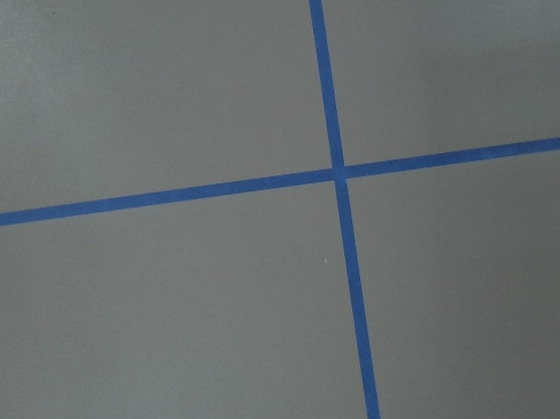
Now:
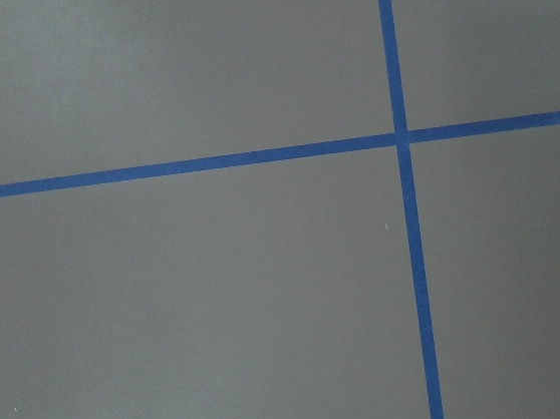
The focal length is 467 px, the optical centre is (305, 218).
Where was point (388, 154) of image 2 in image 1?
[326, 189]
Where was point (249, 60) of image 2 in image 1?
[186, 95]
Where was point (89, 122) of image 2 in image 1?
[19, 158]
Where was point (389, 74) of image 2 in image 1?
[326, 111]
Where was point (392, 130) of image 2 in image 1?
[330, 166]
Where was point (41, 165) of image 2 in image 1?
out of view
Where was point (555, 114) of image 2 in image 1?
[484, 150]
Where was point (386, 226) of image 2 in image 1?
[326, 260]
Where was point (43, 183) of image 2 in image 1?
out of view
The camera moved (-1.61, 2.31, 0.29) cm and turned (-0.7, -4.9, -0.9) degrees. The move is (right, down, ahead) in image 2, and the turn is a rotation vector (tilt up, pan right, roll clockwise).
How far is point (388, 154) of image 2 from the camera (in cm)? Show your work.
Match in image 1: (326, 189)
Lens distortion: small
With the camera's turn undone = (326, 189) rotated by (0.7, 4.9, 0.9) degrees = (367, 184)
Disparity in y = 184 - 154 = 30 px
Pixels from centre = 184 - 218 = -34 px
Depth = (focal length * move down - pixels from centre * move ahead) / disparity = (467 * 2.31 - (-34) * 0.29) / 30 = (1078.77 - (-9.86)) / 30 = 1088.63 / 30 = 36.3 cm
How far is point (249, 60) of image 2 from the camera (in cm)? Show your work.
Match in image 1: (186, 95)
Lens distortion: small
With the camera's turn undone = (186, 95) rotated by (0.7, 4.9, 0.9) degrees = (229, 90)
Disparity in y = 90 - 60 = 30 px
Pixels from centre = 90 - 218 = -128 px
Depth = (focal length * move down - pixels from centre * move ahead) / disparity = (467 * 2.31 - (-128) * 0.29) / 30 = (1078.77 - (-37.12)) / 30 = 1115.89 / 30 = 37.2 cm
